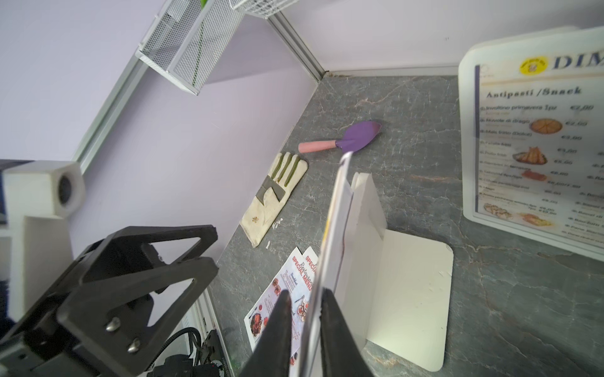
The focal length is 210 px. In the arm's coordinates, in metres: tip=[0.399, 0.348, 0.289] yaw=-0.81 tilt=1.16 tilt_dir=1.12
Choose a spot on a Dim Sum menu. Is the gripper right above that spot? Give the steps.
Dim Sum menu: pixel (539, 106)
Going straight down, the gripper lands at: (436, 319)
Offset right in the image ≈ 0.136 m
Offset up in the image ≈ 0.120 m
Image right, in the arm's axes = (cos(yaw), sin(yaw)) = (cos(-0.81), sin(-0.81)) = (0.689, -0.724)
Image up, in the arm's axes = (-sin(yaw), cos(yaw)) = (0.724, 0.689)
Move = offset right × image right + offset up × image up = 0.136 × (0.689, -0.724) + 0.120 × (0.724, 0.689) = (0.181, -0.016) m
Goal = tip + move = (0.399, 0.348) + (0.181, -0.016) = (0.580, 0.332) m
Length of the move = √(0.181² + (-0.016)²) = 0.182 m
Lined up (within 0.02 m)? 0.182 ≥ 0.02, so no
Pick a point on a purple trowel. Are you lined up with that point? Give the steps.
Purple trowel: pixel (361, 132)
Going straight down, the gripper lands at: (436, 319)
Offset right in the image ≈ -0.048 m
Offset up in the image ≈ 0.330 m
Image right, in the arm's axes = (cos(yaw), sin(yaw)) = (cos(-0.81), sin(-0.81)) = (0.689, -0.724)
Image up, in the arm's axes = (-sin(yaw), cos(yaw)) = (0.724, 0.689)
Move = offset right × image right + offset up × image up = -0.048 × (0.689, -0.724) + 0.330 × (0.724, 0.689) = (0.206, 0.262) m
Goal = tip + move = (0.399, 0.348) + (0.206, 0.262) = (0.605, 0.610) m
Length of the move = √(0.206² + 0.262²) = 0.333 m
Lined up (within 0.02 m)? 0.333 ≥ 0.02, so no
